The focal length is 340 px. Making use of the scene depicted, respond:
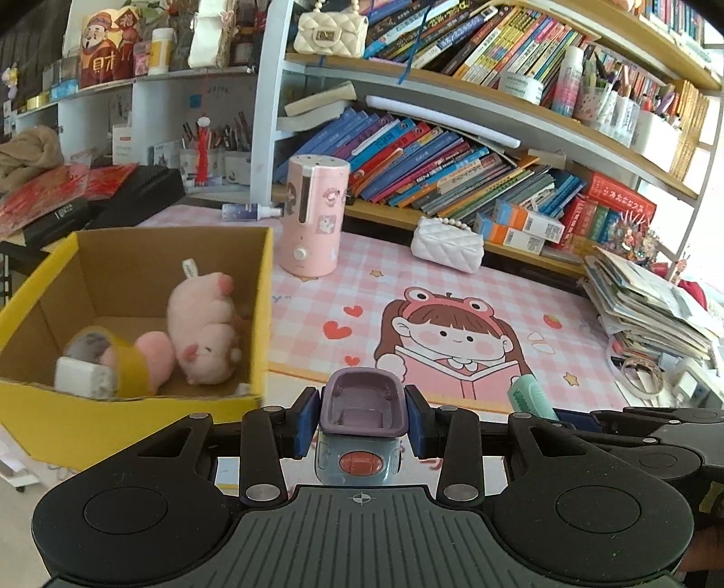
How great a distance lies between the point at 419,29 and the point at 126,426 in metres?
0.684

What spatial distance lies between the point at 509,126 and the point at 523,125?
0.120ft

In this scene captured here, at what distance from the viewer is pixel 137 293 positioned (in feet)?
1.071

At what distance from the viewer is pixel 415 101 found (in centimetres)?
60.2

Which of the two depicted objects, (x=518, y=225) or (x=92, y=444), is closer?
(x=92, y=444)

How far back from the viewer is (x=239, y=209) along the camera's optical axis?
59.1 centimetres

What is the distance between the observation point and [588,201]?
60.6cm

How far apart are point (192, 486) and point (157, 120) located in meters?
0.990

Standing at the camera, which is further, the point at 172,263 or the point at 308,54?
the point at 308,54

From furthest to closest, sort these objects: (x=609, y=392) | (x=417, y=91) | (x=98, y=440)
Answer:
(x=417, y=91) > (x=609, y=392) > (x=98, y=440)

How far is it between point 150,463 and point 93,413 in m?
0.137

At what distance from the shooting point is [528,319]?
494 mm

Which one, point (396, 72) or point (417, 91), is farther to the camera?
point (417, 91)

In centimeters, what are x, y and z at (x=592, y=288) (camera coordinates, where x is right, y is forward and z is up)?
(44.8, 55.3, 4.7)

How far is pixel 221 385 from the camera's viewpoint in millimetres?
292

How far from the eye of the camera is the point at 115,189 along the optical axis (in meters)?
0.544

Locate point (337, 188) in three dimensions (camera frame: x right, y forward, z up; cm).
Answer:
(-3.4, 41.7, 16.0)

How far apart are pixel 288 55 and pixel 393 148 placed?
279 millimetres

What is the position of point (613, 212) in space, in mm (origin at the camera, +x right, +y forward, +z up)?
(584, 605, 234)

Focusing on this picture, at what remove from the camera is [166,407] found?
150 mm

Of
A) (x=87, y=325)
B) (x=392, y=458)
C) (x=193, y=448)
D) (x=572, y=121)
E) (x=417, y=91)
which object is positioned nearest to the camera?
(x=193, y=448)

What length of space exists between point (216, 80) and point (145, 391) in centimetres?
92.6

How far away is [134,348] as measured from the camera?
241 mm
